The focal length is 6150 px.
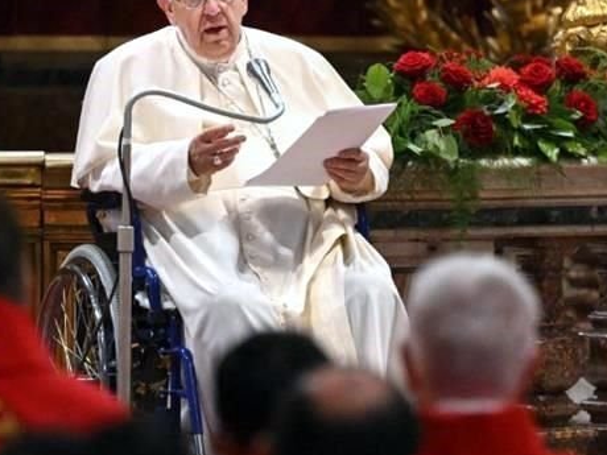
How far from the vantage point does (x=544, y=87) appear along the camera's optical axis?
57.9ft

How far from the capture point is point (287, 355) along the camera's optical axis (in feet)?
28.4

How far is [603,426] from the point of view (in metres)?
17.5

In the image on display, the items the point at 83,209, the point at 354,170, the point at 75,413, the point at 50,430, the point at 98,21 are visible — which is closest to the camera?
the point at 50,430

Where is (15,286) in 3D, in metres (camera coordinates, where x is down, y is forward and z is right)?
(0.09, 9.12, -0.43)

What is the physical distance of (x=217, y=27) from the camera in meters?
16.7

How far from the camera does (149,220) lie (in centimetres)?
1620

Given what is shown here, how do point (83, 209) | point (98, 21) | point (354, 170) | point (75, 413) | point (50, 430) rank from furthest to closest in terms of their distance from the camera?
point (98, 21)
point (83, 209)
point (354, 170)
point (75, 413)
point (50, 430)

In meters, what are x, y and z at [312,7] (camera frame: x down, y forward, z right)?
(-0.87, 24.33, 0.03)

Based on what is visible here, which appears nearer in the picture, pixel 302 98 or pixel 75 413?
pixel 75 413

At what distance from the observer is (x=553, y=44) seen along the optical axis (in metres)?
20.6

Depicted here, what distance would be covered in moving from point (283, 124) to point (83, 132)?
619mm

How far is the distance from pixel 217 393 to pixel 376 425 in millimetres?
1467

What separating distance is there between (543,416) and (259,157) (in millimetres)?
1276

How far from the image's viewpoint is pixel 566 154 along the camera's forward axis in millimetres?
17531

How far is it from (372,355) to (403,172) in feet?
4.57

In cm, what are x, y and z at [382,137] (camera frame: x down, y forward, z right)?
(-24, 1622, 21)

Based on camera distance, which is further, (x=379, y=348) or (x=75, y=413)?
(x=379, y=348)

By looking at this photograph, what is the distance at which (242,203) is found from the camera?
16406mm

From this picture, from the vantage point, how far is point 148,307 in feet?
50.6

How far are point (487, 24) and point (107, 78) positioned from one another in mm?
7972

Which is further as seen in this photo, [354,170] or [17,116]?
[17,116]

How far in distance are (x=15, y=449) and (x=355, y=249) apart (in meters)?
9.05
